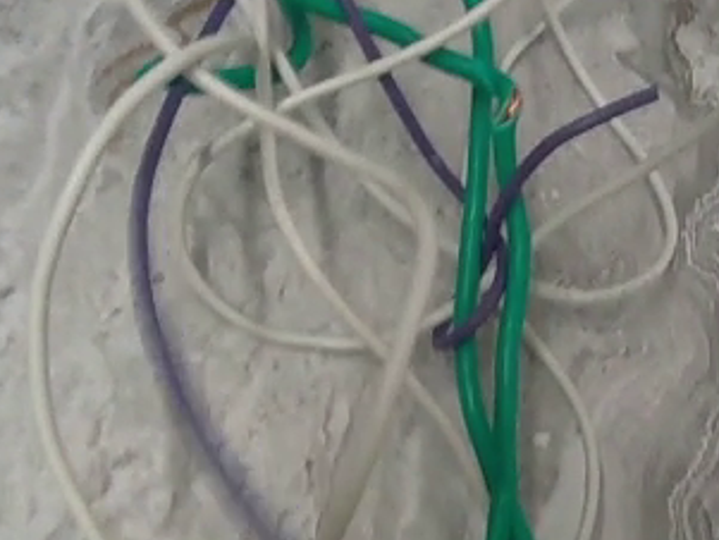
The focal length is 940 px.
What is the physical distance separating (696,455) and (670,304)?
25 mm

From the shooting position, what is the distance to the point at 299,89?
0.464ft

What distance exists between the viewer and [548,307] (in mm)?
143

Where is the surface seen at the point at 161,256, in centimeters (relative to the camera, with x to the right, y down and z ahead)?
(-2.6, -0.2, 13.0)

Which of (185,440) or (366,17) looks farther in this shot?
(366,17)

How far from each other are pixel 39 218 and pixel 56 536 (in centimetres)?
4.1

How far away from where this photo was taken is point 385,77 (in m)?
0.147

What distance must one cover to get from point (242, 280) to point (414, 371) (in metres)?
0.027

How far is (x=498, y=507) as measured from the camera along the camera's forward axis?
12.6cm

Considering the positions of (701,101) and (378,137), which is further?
(701,101)

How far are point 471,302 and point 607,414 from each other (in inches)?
1.13

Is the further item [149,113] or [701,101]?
[701,101]

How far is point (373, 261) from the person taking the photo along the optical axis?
5.42 inches

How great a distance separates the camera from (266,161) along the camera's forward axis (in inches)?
5.43

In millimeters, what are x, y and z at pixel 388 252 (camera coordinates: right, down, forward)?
(5, -3, 139)

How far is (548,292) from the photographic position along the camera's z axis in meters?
0.142

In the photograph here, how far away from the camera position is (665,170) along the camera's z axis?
0.159 meters

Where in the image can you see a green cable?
(469,244)

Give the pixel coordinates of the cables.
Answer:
(321,240)
